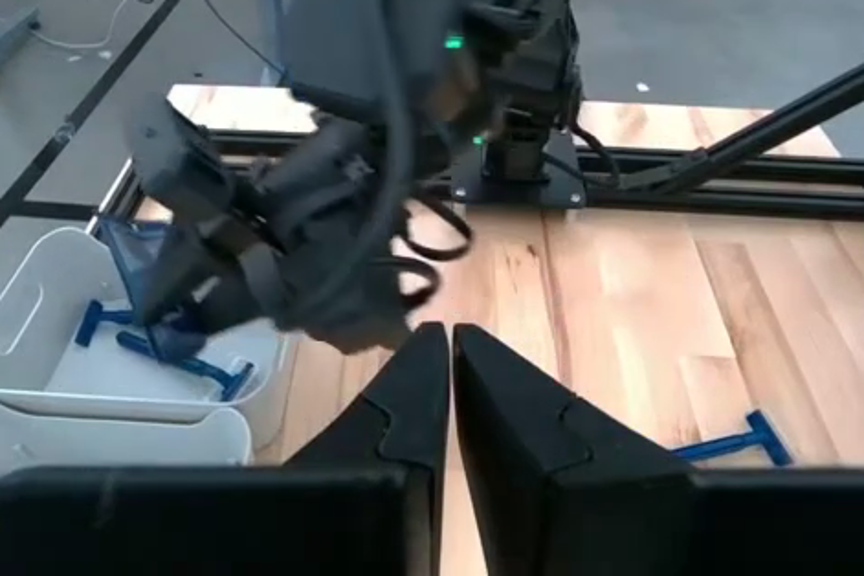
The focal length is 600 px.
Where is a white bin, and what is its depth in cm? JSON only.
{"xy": [52, 376], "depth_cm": 43.6}
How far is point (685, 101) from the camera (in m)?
2.183
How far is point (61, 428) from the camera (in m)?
0.365
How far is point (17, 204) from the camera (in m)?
1.786
